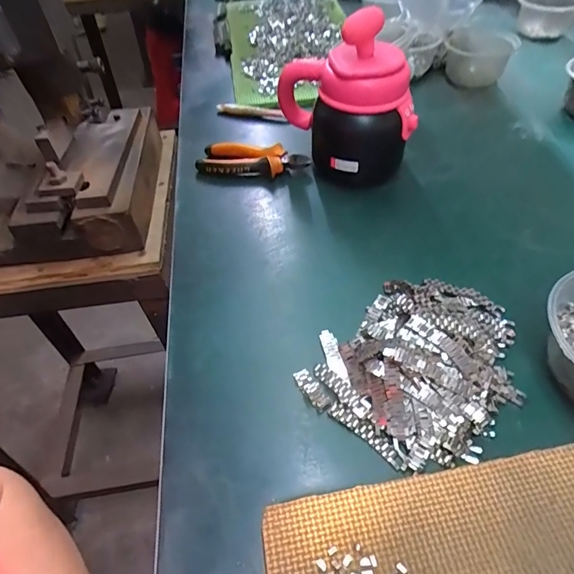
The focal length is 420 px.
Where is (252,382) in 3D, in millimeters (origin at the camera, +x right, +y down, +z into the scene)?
(-31, 85, 375)

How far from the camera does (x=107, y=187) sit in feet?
1.479

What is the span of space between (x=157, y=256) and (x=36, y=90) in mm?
205

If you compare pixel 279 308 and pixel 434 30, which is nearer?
pixel 279 308

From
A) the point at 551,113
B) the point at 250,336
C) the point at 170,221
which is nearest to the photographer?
the point at 250,336

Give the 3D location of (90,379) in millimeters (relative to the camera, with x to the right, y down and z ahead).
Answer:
(-534, 252, 1148)

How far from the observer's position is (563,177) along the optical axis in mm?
516

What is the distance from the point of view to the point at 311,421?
1.139ft

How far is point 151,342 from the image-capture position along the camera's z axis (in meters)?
1.141

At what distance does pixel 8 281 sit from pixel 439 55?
728mm

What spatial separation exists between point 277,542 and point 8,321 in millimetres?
1153

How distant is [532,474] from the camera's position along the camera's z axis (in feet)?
0.993

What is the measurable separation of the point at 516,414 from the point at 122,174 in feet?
1.505

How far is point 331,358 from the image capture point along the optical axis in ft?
1.215

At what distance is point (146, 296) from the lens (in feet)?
1.657

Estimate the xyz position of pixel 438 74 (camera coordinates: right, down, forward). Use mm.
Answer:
(260, -364, 722)

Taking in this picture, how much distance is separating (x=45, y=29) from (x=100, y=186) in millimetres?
145

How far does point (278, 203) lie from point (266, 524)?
35.9 cm

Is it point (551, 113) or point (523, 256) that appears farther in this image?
point (551, 113)

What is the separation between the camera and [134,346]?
3.727 ft

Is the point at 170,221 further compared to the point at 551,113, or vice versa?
the point at 551,113

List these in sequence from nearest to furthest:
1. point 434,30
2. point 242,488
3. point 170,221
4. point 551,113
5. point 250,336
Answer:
point 242,488, point 250,336, point 170,221, point 551,113, point 434,30

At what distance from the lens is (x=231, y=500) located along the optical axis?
312mm
